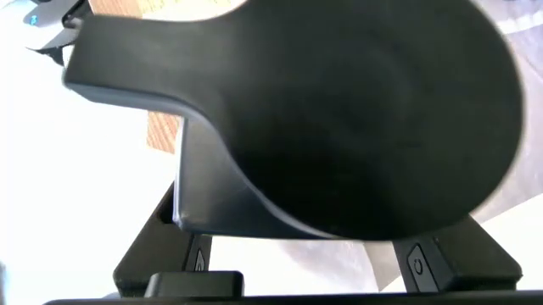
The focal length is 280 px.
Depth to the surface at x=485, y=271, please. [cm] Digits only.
6.8

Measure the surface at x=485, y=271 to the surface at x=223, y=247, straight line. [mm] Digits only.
175

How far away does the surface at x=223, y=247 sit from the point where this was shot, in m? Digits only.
0.212

